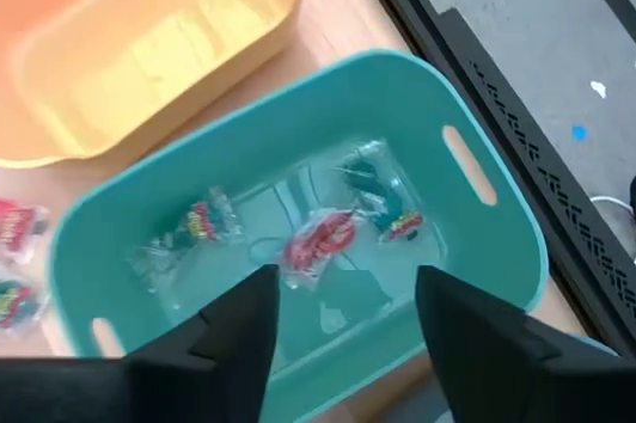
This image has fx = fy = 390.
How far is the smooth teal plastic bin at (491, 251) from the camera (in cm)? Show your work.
Actual size ≈ 14.4 cm
Edges: (221, 118), (357, 390)
Size in pixels = √((357 − 221)² + (390 − 118)²) = 304 px
Depth = focal length × actual size / size in pixels = 390 × 14.4 / 304 = 18.5 cm
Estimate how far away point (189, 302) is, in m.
0.240
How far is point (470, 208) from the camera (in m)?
0.210
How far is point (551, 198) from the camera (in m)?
0.243
